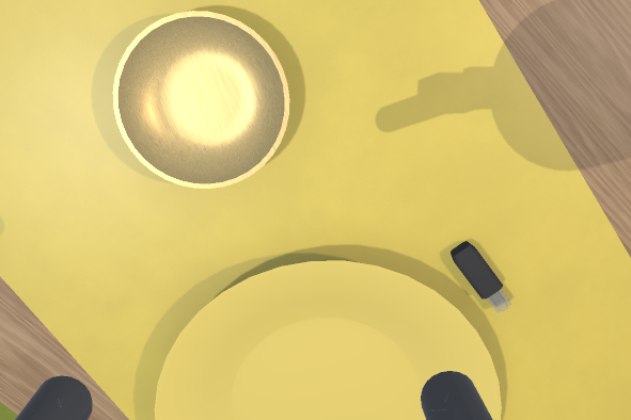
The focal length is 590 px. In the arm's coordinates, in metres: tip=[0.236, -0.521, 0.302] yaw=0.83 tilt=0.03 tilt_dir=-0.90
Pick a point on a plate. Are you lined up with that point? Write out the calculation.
Plate: pixel (316, 365)
Where the gripper would land: (281, 168)
Gap right in the image ≈ 0.021 m
Gap up in the image ≈ -0.142 m
Image right, in the arm's axes = (cos(yaw), sin(yaw)) = (cos(0.83), sin(0.83)) = (0.675, 0.738)
Image up, in the arm's axes = (-sin(yaw), cos(yaw)) = (-0.738, 0.675)
Move = gap right × image right + gap up × image up = 0.021 × (0.675, 0.738) + (-0.142) × (-0.738, 0.675) = (0.119, -0.080) m
Goal = tip + move = (0.236, -0.521) + (0.119, -0.080) = (0.355, -0.601) m
Distance to move = √(0.119² + (-0.080)²) = 0.143 m
Lined up (within 0.02 m)? 0.143 ≥ 0.02, so no
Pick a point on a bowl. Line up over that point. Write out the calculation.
Bowl: pixel (201, 99)
Where the gripper would land: (281, 168)
Gap right in the image ≈ -0.049 m
Gap up in the image ≈ 0.046 m
Image right, in the arm's axes = (cos(yaw), sin(yaw)) = (cos(0.83), sin(0.83)) = (0.675, 0.738)
Image up, in the arm's axes = (-sin(yaw), cos(yaw)) = (-0.738, 0.675)
Move = gap right × image right + gap up × image up = -0.049 × (0.675, 0.738) + 0.046 × (-0.738, 0.675) = (-0.067, -0.005) m
Goal = tip + move = (0.236, -0.521) + (-0.067, -0.005) = (0.169, -0.526) m
Distance to move = √((-0.067)² + (-0.005)²) = 0.067 m
Lined up already (within 0.02 m)? 0.067 ≥ 0.02, so no
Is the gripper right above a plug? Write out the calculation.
Plug: pixel (479, 275)
Where the gripper would land: (281, 168)
Gap right in the image ≈ 0.129 m
Gap up in the image ≈ -0.072 m
Image right, in the arm's axes = (cos(yaw), sin(yaw)) = (cos(0.83), sin(0.83)) = (0.675, 0.738)
Image up, in the arm's axes = (-sin(yaw), cos(yaw)) = (-0.738, 0.675)
Move = gap right × image right + gap up × image up = 0.129 × (0.675, 0.738) + (-0.072) × (-0.738, 0.675) = (0.140, 0.047) m
Goal = tip + move = (0.236, -0.521) + (0.140, 0.047) = (0.376, -0.474) m
Distance to move = √(0.140² + 0.047²) = 0.148 m
Lined up (within 0.02 m)? 0.148 ≥ 0.02, so no
